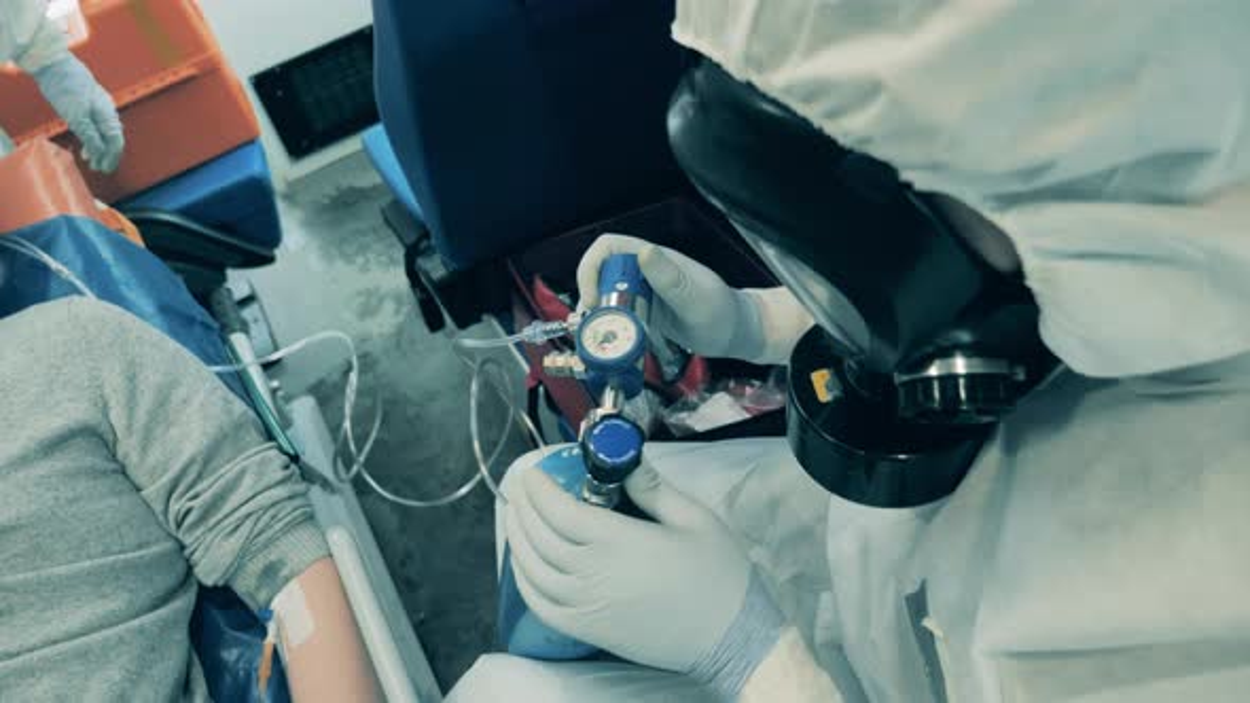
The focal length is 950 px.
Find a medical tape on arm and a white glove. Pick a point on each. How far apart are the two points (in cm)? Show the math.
Medical tape on arm: at (293, 619), depth ≈ 92.7 cm
White glove: at (702, 303), depth ≈ 83.1 cm
Gap across the image ≈ 49.6 cm
Depth gap = 92.7 − 83.1 = 9.6 cm
Total distance = √(gap across the image² + depth gap²) = √(49.6² + 9.6²) = 50.5 cm
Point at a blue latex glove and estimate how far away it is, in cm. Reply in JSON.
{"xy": [83, 111], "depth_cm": 119.4}
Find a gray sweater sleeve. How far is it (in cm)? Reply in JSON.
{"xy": [200, 458], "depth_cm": 93.5}
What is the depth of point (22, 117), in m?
1.279
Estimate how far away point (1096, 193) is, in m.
0.456
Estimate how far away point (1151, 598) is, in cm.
52.2
